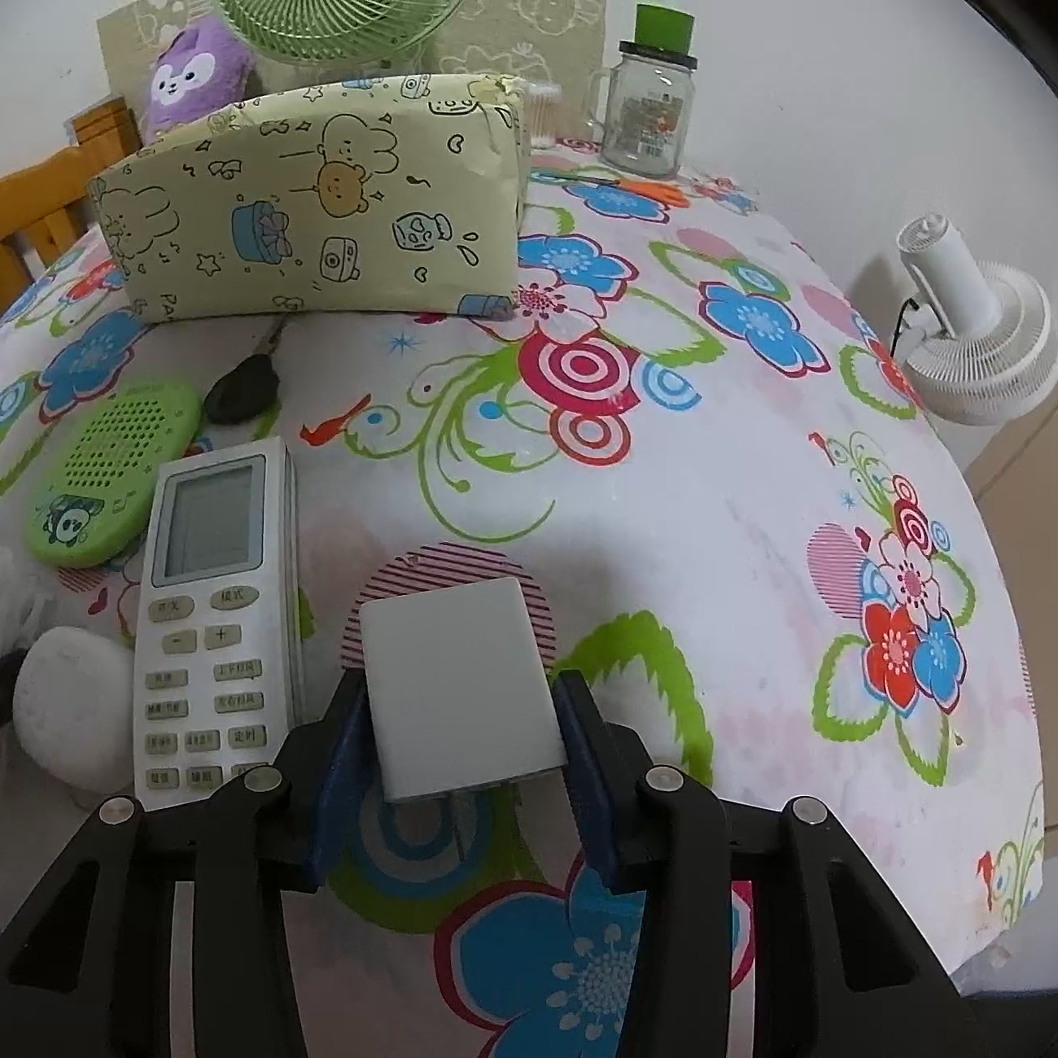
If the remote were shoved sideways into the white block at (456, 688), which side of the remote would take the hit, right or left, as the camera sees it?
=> Right
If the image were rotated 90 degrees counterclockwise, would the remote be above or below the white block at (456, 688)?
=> Below
